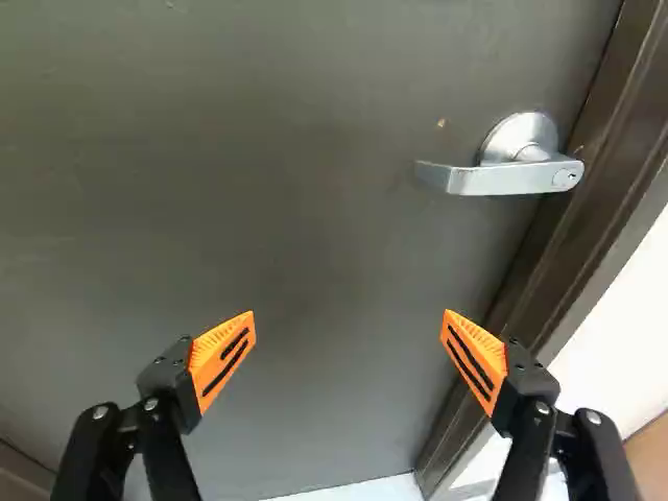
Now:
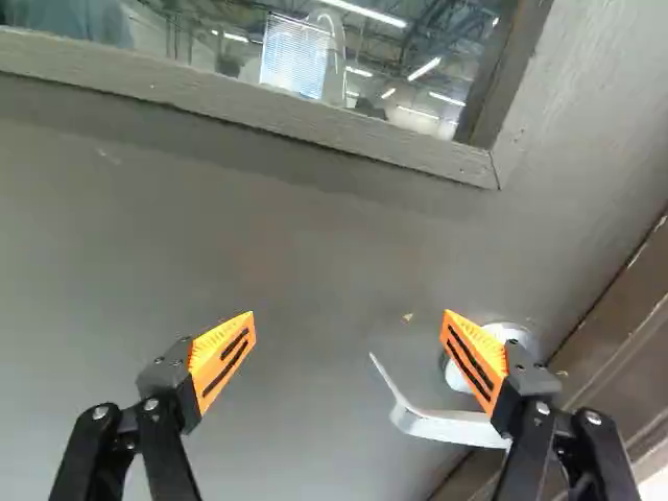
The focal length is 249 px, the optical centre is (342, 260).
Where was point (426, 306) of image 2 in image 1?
[454, 107]
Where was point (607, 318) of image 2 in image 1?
[608, 79]
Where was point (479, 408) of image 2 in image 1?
[512, 214]
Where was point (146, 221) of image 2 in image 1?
[210, 70]
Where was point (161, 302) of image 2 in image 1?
[235, 157]
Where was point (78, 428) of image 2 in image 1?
on the gripper
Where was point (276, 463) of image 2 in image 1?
[351, 312]
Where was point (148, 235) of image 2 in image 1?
[214, 85]
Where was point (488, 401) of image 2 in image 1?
on the gripper
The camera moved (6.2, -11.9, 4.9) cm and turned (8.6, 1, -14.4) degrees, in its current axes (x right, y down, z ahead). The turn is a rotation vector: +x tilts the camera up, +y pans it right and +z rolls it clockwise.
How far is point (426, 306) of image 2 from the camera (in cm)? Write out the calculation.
Match in image 1: (454, 107)
Lens distortion: small
With the camera's turn undone = (454, 107) rotated by (-8.6, -1, 14.4) degrees = (469, 184)
Shift in y = 184 - 306 = -122 px
Pixels from centre = 184 - 260 = -76 px
Depth = (focal length * move down - pixels from centre * move ahead) / shift = (249 * (-11.9) - (-76) * 4.9) / (-122) = (-2963.1 - (-372.4)) / (-122) = -2590.7 / (-122) = 21.2 cm
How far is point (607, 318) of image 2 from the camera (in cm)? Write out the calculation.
Match in image 1: (608, 79)
Lens distortion: too large to triangulate
Depth by eye: about 20.0 cm
